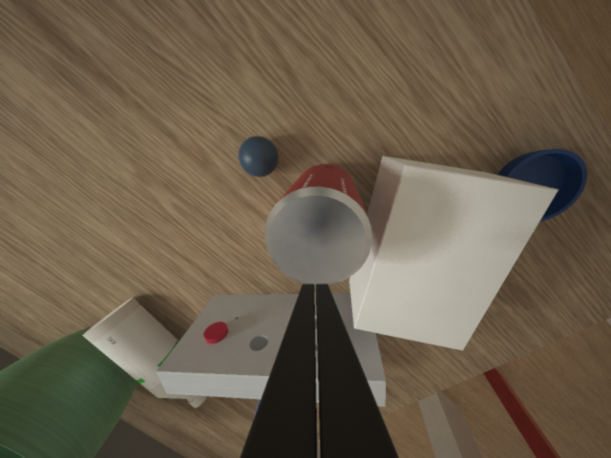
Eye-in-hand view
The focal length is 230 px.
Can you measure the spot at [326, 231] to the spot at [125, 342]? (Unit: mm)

around 331 mm

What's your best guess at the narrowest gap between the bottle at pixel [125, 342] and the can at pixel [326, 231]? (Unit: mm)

around 272 mm

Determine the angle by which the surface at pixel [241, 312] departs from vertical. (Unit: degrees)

around 1°

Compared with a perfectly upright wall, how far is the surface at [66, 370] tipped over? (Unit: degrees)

around 7°

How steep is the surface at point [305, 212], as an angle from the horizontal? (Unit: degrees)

around 0°

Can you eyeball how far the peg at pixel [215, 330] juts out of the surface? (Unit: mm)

around 7 mm

